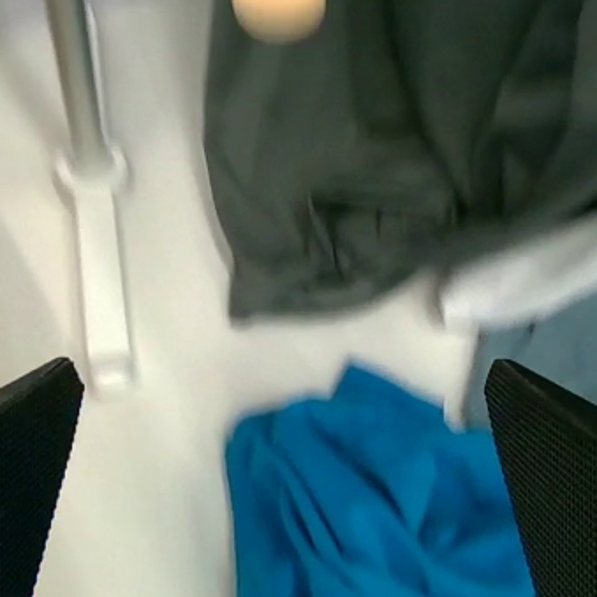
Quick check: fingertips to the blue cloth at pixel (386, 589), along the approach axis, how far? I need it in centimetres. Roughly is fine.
2cm.
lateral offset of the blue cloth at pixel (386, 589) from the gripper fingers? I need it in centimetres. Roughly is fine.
Right by 5cm.
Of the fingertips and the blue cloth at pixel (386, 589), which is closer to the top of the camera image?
The fingertips.
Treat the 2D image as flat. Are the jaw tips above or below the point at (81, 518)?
Above.
